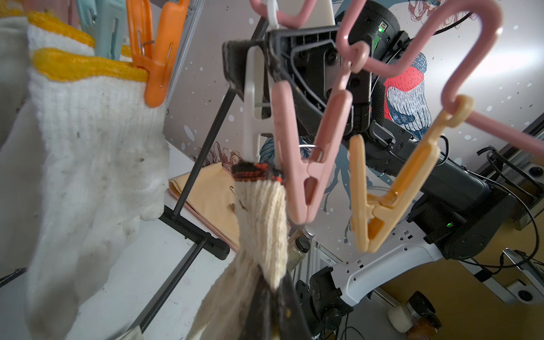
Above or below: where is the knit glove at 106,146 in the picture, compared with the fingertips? Above
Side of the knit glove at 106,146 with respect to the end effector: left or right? Left
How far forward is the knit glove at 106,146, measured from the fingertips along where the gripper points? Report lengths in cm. About 5.3 cm
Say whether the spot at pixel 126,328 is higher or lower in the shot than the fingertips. Lower
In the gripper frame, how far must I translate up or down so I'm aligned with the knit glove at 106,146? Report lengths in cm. Up: 4.3 cm
